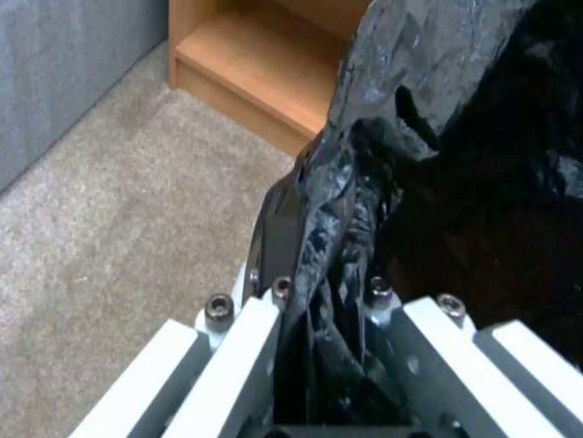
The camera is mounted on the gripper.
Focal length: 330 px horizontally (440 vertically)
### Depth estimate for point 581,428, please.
About 6.4 centimetres

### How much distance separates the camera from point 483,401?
About 6.6 centimetres

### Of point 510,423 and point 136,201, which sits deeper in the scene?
Point 136,201

